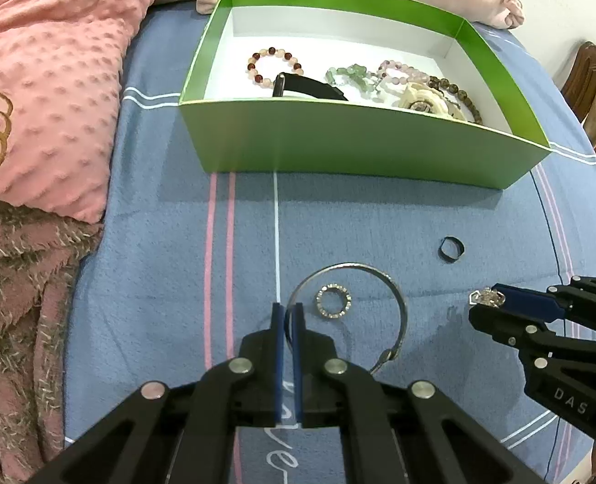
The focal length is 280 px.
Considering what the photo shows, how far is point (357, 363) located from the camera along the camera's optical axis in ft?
0.535

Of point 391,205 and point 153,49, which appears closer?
point 391,205

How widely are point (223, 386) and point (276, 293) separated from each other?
4.15 inches

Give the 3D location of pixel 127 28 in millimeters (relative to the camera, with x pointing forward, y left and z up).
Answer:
(211, 195, 251)

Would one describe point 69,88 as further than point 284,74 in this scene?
No

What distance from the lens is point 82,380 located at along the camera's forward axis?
0.138m

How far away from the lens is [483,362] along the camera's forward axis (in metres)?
0.167

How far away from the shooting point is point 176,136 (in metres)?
0.204

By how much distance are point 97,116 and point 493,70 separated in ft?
1.200

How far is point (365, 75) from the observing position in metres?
0.229

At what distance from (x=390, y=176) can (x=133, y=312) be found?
8.25 inches

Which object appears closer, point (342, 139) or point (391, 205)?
point (342, 139)

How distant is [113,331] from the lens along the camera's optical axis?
15.2 cm

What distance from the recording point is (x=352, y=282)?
17.9 centimetres

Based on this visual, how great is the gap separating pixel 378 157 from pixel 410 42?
215 millimetres

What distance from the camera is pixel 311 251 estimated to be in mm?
184

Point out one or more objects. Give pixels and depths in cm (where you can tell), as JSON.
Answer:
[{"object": "black watch", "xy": [308, 86], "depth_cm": 21.0}, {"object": "pink bumpy blanket", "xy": [34, 63]}, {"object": "green box", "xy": [354, 146], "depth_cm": 16.9}]

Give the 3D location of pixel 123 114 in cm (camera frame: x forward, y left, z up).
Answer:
(19.4, 15.2, 11.2)
